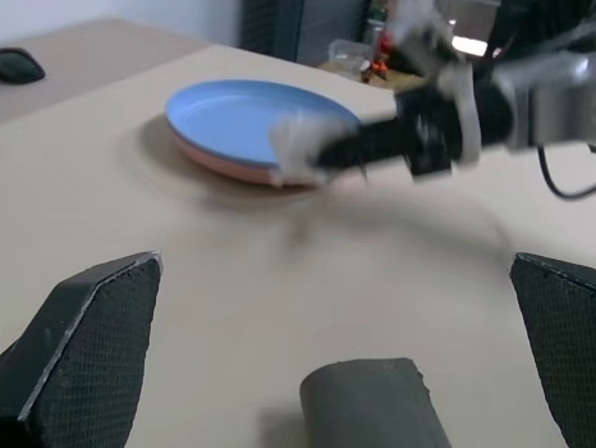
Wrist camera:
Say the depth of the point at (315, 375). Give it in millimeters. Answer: 230 mm
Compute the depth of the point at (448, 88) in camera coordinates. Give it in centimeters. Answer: 34 cm
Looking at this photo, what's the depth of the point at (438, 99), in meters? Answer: 0.34 m
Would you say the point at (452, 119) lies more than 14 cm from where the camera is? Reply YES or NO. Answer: YES
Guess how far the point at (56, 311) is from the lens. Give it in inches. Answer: 3 in
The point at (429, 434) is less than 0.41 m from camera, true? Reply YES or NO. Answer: YES
